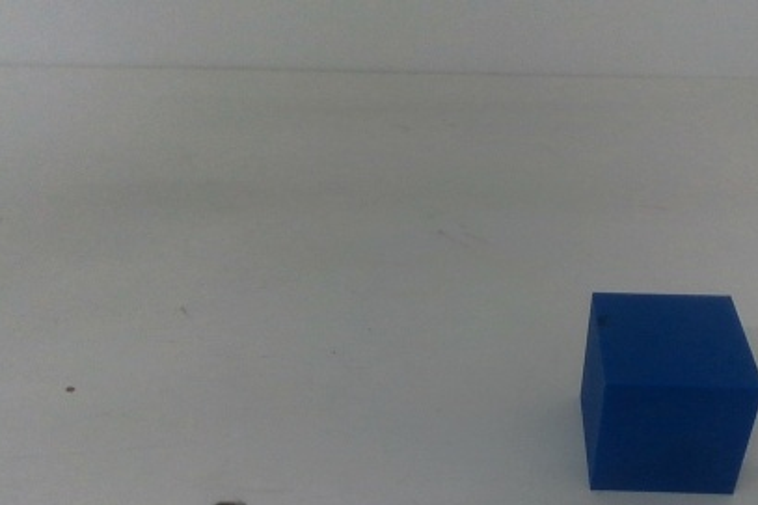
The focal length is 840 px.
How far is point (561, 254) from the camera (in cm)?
42.7
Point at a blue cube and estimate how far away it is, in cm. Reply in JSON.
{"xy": [667, 388], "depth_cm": 27.2}
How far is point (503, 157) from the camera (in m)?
0.51
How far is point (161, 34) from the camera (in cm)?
58.8
